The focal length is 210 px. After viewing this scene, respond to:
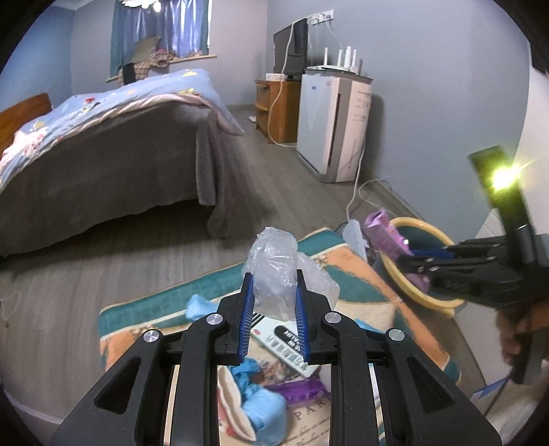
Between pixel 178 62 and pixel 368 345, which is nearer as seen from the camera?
pixel 368 345

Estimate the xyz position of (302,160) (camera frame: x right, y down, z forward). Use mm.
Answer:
(167, -407, 1249)

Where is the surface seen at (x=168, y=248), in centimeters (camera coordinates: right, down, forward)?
(-38.5, 7.8, 69.2)

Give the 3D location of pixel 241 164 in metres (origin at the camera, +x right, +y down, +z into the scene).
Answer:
(-0.204, -0.370, 1.212)

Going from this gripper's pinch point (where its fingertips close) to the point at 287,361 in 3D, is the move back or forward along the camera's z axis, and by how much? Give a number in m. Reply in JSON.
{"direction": "forward", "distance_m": 0.104}

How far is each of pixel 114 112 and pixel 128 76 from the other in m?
2.512

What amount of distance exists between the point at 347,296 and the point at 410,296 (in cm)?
11.5

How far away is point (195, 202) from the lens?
90.5 centimetres

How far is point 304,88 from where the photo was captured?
99.6 centimetres

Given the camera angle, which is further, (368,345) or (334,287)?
(334,287)

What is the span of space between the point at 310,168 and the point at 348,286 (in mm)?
944

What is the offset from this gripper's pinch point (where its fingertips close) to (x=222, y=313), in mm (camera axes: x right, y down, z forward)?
(-22, 2, -47)

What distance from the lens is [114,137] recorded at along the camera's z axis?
47.4 centimetres

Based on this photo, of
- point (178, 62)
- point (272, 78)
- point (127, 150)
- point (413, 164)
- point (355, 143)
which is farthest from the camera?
point (178, 62)

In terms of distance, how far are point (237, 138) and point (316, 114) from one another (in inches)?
33.26

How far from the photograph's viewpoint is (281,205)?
91.1 cm

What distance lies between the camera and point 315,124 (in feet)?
3.238

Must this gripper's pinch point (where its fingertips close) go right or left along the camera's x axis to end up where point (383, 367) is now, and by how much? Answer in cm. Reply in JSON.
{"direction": "right", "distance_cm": 3.8}

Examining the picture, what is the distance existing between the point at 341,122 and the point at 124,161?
909 millimetres

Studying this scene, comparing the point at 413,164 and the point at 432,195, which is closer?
the point at 432,195

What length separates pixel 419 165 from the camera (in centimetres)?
72.6

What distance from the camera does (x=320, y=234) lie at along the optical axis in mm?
432

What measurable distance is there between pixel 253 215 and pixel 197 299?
23.46 inches

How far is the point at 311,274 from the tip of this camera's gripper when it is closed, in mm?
24

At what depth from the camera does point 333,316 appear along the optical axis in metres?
0.075

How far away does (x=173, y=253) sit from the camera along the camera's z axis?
67.6 centimetres

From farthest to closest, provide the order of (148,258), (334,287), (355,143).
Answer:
(355,143) → (148,258) → (334,287)
